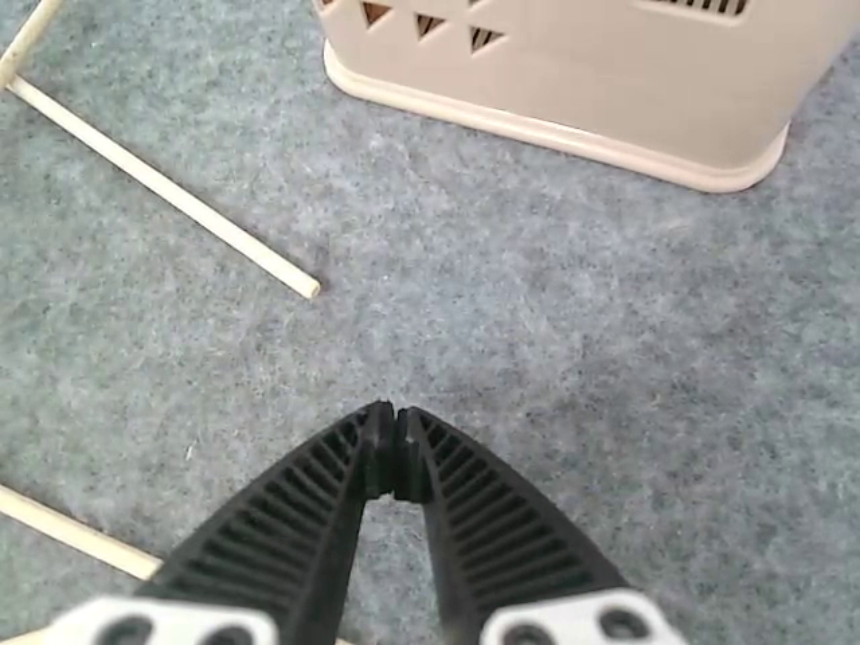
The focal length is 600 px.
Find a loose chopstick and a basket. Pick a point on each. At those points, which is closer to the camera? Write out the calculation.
Loose chopstick: at (161, 187), depth ≈ 19.2 cm
Basket: at (579, 79), depth ≈ 16.0 cm
Comparison: 16.0 < 19.2
Closer: basket
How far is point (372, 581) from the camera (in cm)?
14.9
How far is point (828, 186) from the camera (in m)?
0.173
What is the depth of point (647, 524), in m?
0.148
